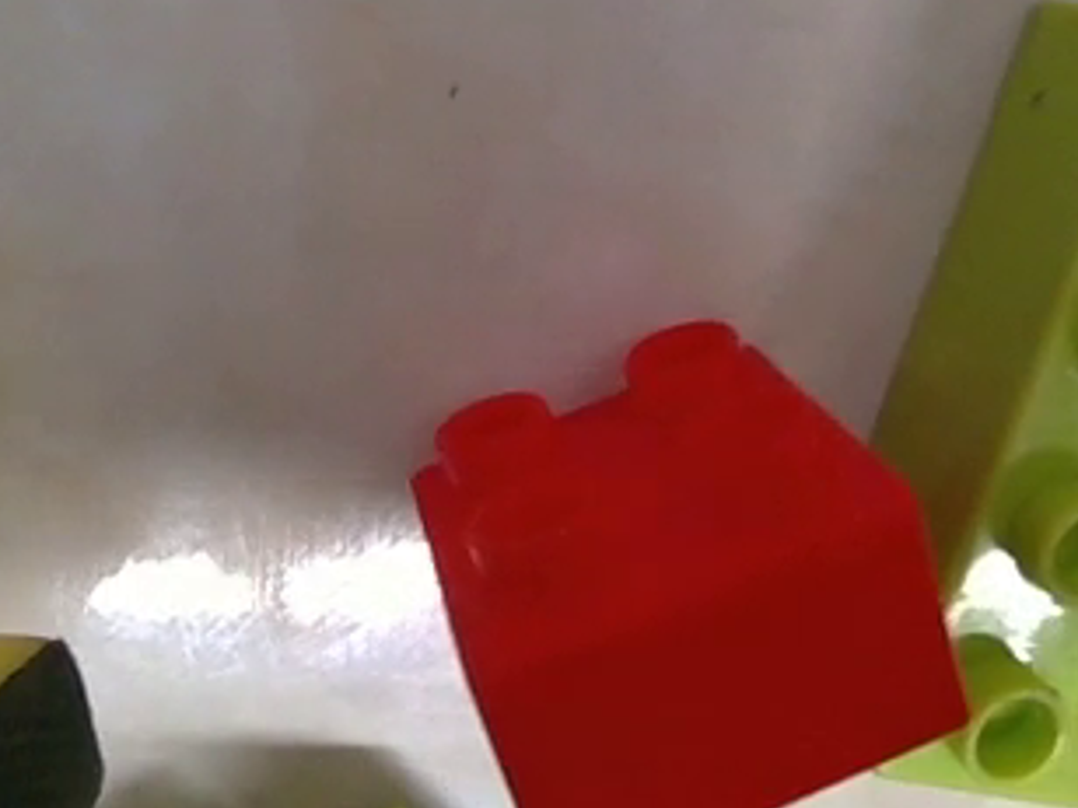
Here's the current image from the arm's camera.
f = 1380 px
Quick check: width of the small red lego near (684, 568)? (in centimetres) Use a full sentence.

The real width of the small red lego near (684, 568) is roughly 3.1 cm.

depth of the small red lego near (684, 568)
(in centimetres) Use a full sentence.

The small red lego near (684, 568) sits 9.1 cm from the camera.

